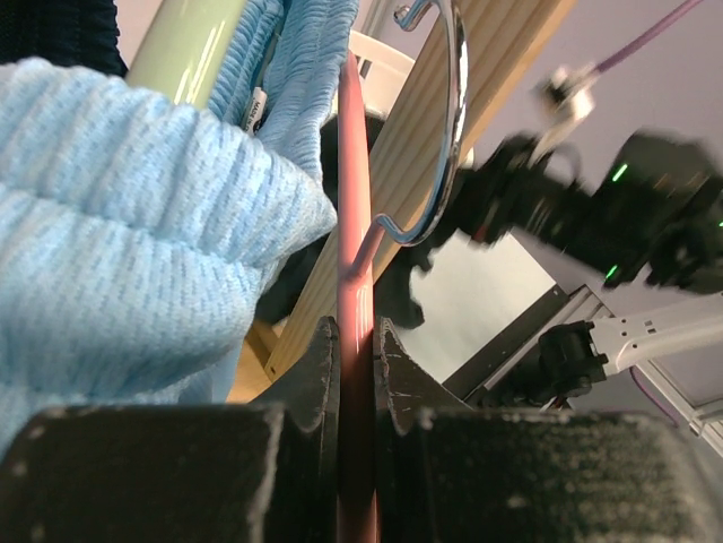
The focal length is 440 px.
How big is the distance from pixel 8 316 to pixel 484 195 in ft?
1.26

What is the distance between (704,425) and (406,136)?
0.88 metres

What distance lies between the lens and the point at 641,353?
54.6cm

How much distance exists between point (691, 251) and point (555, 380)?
0.921 feet

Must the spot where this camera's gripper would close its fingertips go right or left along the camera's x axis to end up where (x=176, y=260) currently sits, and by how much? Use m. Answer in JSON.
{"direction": "left", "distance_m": 0.019}

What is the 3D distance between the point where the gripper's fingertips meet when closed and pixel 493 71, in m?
0.12

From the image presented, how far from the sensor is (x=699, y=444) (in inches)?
30.14

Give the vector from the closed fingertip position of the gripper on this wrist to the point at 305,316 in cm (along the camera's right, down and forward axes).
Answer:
(-5.4, 2.1, 26.5)

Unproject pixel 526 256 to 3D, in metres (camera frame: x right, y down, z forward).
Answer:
(0.327, -0.038, 0.891)

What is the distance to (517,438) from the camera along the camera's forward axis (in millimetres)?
33

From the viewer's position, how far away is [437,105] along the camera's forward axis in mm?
216

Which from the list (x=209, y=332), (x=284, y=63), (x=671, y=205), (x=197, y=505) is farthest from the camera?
(x=671, y=205)

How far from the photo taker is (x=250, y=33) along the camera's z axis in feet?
0.67

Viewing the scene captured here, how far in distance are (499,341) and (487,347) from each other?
0.03 meters

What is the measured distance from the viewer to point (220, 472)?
0.03 metres

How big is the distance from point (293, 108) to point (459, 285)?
2.031ft

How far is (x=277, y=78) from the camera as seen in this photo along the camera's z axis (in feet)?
0.69

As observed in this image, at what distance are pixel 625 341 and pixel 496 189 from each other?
31.1 cm

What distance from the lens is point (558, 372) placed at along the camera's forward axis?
0.58m

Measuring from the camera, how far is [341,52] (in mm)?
194

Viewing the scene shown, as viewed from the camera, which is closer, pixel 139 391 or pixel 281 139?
pixel 139 391

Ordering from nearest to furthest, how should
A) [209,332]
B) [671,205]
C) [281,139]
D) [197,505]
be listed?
1. [197,505]
2. [209,332]
3. [281,139]
4. [671,205]

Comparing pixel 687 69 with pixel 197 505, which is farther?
pixel 687 69

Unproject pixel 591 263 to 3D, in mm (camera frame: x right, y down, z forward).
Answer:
(191, -10, 371)

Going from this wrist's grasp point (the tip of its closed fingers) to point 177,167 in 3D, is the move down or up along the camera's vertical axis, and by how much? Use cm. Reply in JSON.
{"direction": "up", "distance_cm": 3.0}

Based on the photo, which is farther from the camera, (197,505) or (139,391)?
(139,391)

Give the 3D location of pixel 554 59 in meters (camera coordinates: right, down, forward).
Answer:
(0.334, -0.382, 0.775)
